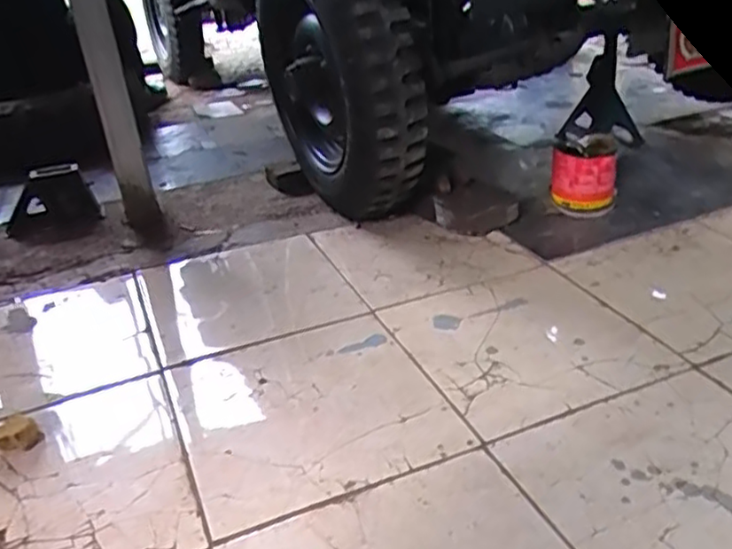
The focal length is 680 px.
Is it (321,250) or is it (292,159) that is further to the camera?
(292,159)

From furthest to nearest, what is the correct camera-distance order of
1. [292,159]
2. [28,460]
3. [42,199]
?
[292,159] → [42,199] → [28,460]

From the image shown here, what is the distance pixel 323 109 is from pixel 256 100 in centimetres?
101.8

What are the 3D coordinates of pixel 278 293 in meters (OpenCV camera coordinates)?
(-0.179, 0.038, 1.398)

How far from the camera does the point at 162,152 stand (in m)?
2.057

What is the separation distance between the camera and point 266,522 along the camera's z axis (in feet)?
2.951

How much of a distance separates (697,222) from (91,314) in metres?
1.318

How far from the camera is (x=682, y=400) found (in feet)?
3.469

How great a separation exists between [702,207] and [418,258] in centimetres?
67.9

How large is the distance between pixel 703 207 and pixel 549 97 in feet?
3.170

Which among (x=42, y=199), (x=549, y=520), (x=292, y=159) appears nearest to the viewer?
(x=549, y=520)

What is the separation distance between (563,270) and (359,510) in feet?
2.381

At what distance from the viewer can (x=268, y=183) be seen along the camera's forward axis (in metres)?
1.897

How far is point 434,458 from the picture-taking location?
3.217 feet

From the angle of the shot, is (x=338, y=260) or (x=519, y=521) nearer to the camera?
(x=519, y=521)

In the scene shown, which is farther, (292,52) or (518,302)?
(292,52)

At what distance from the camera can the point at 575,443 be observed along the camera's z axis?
98.7cm

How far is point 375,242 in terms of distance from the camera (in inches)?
62.62

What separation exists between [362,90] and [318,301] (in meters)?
0.419

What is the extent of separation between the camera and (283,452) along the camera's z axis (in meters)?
1.003

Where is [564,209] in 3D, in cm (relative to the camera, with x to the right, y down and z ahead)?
(47.4, -15.4, 162.9)

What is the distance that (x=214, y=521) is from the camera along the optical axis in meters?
0.899

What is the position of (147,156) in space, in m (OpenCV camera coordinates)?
(-0.628, -0.338, 1.956)
